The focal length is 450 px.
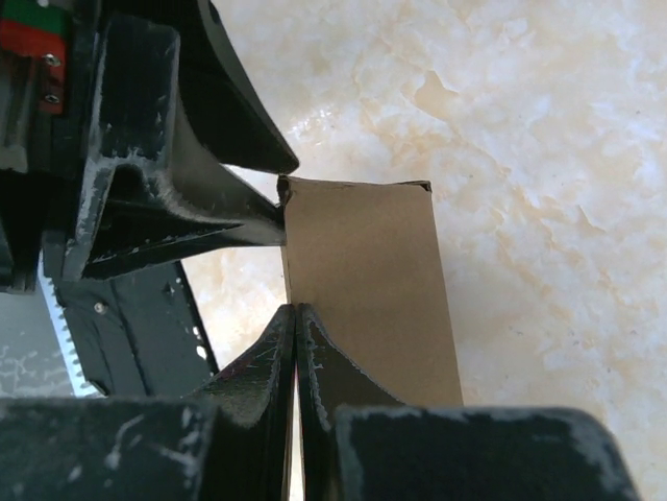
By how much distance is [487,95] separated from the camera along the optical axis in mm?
351

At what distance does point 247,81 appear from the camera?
0.462 ft

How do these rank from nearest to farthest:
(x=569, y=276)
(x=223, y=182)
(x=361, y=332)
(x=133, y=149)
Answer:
(x=133, y=149) < (x=223, y=182) < (x=361, y=332) < (x=569, y=276)

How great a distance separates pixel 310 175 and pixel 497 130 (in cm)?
14.8

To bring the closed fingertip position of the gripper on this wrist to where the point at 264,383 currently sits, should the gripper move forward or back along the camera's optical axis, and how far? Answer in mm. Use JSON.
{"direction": "back", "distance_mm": 66}

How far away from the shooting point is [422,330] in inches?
6.59

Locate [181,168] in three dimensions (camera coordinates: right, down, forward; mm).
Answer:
(-32, -17, 93)

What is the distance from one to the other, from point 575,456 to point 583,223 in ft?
1.142

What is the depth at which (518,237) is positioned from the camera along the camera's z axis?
34.3 centimetres

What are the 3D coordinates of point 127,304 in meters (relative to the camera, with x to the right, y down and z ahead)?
(-0.178, 0.046, 0.378)

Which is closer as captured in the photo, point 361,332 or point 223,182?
point 223,182

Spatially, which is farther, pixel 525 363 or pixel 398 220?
pixel 525 363

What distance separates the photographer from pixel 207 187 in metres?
0.108

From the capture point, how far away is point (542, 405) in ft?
1.095

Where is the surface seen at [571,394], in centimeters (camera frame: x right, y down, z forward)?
(17.1, 10.3, 33.1)

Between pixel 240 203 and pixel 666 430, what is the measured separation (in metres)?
0.352

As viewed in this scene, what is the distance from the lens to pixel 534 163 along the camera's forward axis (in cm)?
34.4

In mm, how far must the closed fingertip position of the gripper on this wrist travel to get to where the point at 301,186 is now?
46

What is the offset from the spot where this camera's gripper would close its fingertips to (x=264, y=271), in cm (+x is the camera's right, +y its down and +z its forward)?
(-4.5, -0.4, 21.9)

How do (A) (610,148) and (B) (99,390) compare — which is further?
(B) (99,390)

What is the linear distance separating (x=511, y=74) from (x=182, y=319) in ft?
1.070

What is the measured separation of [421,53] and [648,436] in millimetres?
325

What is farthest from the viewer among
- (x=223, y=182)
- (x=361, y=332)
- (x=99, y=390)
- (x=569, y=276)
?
(x=99, y=390)

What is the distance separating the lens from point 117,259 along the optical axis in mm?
142

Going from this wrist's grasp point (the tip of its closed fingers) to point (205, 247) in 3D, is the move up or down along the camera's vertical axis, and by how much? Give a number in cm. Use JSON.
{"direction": "up", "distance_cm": 2.2}

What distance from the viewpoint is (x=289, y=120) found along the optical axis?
372mm

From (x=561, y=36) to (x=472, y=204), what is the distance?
142 millimetres
